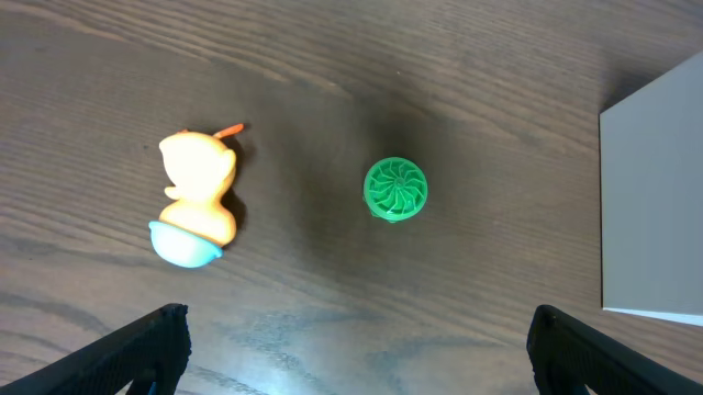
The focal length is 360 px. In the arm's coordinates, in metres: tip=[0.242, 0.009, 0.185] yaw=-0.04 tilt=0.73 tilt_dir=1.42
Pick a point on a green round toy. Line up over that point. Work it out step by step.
Green round toy: at (397, 191)
Spot straight below the gripper: (329, 305)
Error right in the image ≈ 0.050 m
Error up in the image ≈ 0.088 m
Image right, in the arm's axes = (cos(yaw), sin(yaw)) = (cos(-0.04), sin(-0.04)) = (0.999, -0.040)
Image up, in the arm's axes = (-sin(yaw), cos(yaw)) = (0.040, 0.999)
Move = error right × image right + error up × image up = 0.050 × (0.999, -0.040) + 0.088 × (0.040, 0.999) = (0.053, 0.086) m
New position = tip + move = (0.242, 0.009) + (0.053, 0.086) = (0.295, 0.095) m
Distance to move = √(0.053² + 0.086²) = 0.101 m
Already lined up (within 0.02 m)? 0.101 ≥ 0.02, so no
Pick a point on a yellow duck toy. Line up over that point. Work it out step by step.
Yellow duck toy: at (193, 228)
Spot straight below the gripper: (329, 305)
Error right in the image ≈ -0.098 m
Error up in the image ≈ 0.052 m
Image right, in the arm's axes = (cos(yaw), sin(yaw)) = (cos(-0.04), sin(-0.04)) = (0.999, -0.040)
Image up, in the arm's axes = (-sin(yaw), cos(yaw)) = (0.040, 0.999)
Move = error right × image right + error up × image up = -0.098 × (0.999, -0.040) + 0.052 × (0.040, 0.999) = (-0.096, 0.056) m
New position = tip + move = (0.242, 0.009) + (-0.096, 0.056) = (0.146, 0.065) m
Distance to move = √((-0.096)² + 0.056²) = 0.111 m
Already lined up (within 0.02 m)? 0.111 ≥ 0.02, so no
